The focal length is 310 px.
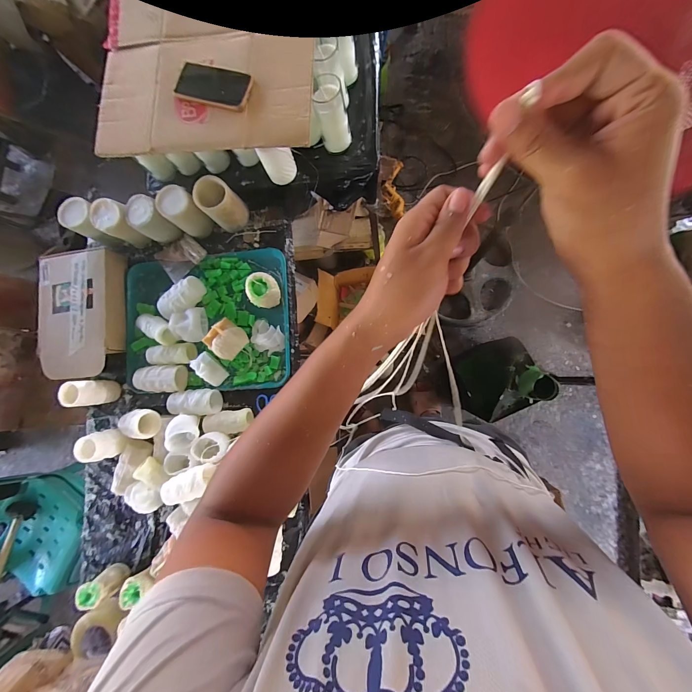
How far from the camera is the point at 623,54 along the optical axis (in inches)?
6.43

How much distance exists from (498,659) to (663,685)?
7.5 centimetres

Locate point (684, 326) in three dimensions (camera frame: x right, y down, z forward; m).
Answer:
(0.232, -0.013, 0.208)

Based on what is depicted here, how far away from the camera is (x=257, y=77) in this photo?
0.599 meters

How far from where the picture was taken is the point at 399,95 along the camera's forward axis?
1459mm

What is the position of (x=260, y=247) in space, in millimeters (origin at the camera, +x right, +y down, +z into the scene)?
(-218, -252, 777)

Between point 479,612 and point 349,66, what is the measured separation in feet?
3.136

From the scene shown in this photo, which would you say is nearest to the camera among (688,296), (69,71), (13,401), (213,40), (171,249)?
(688,296)

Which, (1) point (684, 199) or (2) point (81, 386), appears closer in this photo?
(2) point (81, 386)

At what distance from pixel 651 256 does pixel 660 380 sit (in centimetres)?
9.9

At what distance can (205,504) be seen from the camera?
0.956 feet

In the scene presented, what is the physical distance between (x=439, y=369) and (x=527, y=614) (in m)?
1.162

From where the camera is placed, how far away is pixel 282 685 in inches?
6.81

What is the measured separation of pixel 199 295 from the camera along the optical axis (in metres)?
0.754

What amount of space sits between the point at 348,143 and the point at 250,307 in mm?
447

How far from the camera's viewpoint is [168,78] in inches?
24.77

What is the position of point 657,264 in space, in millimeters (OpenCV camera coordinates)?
(197, -52, 193)

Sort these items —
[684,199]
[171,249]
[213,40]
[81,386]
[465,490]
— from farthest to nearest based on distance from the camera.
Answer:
[684,199] → [171,249] → [81,386] → [213,40] → [465,490]

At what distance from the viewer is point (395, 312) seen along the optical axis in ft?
0.752

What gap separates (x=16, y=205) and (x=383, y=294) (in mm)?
2553

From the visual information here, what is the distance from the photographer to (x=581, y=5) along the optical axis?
0.417 metres

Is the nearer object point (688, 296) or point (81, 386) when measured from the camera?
point (688, 296)

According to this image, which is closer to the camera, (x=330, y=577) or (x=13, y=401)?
(x=330, y=577)
